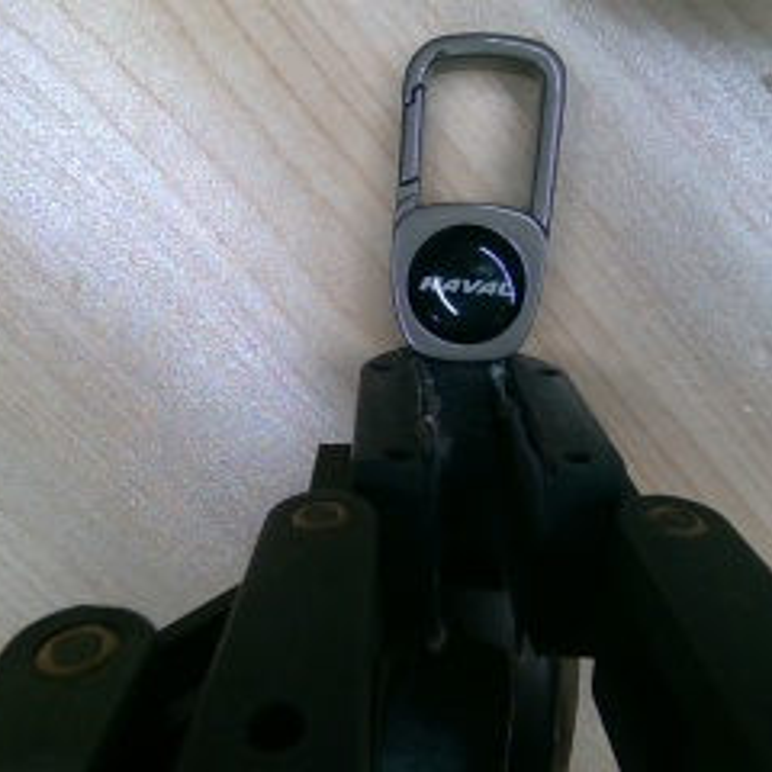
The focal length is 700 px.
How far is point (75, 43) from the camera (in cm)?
9.6
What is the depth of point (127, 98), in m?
0.098
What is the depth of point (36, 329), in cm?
10.6
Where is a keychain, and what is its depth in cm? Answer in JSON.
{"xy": [464, 242], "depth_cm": 7.9}
